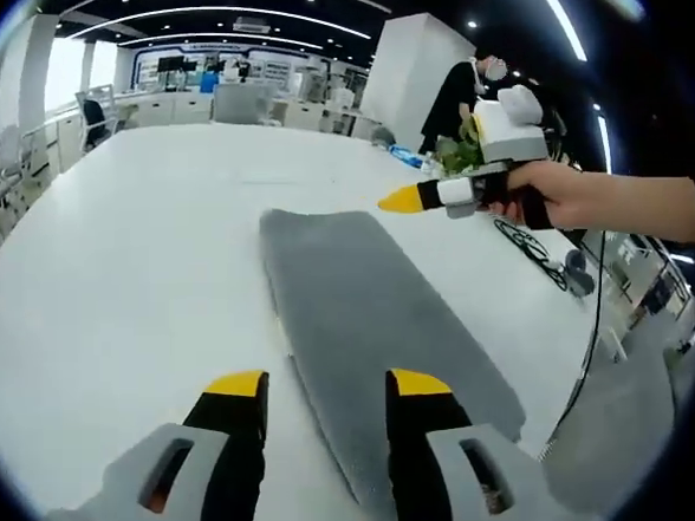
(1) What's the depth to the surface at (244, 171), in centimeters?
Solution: About 46.0 cm
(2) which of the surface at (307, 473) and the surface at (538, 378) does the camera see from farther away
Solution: The surface at (538, 378)
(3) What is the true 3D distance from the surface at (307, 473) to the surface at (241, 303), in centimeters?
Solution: About 16.1 cm
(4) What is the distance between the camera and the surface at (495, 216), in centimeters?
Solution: About 76.4 cm
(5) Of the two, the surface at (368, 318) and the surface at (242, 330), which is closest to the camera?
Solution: The surface at (242, 330)
